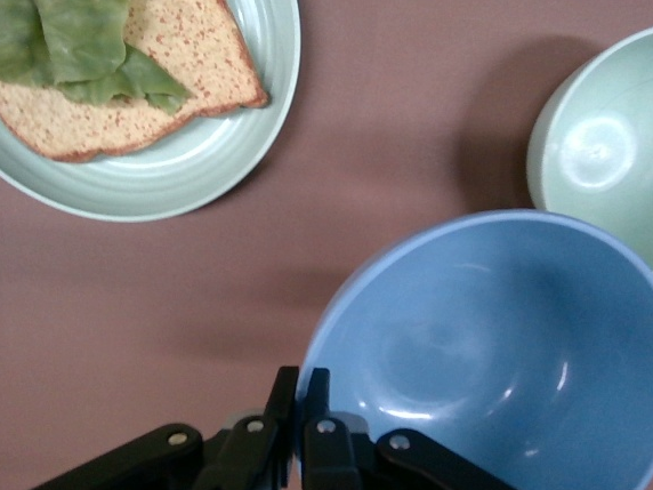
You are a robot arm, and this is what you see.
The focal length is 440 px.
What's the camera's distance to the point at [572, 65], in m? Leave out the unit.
0.271
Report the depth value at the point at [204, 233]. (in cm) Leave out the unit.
28.6
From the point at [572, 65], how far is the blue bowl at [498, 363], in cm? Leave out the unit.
19.8
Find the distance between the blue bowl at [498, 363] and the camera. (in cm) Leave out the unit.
19.3
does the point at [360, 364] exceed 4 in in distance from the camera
yep
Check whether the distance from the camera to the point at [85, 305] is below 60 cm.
yep
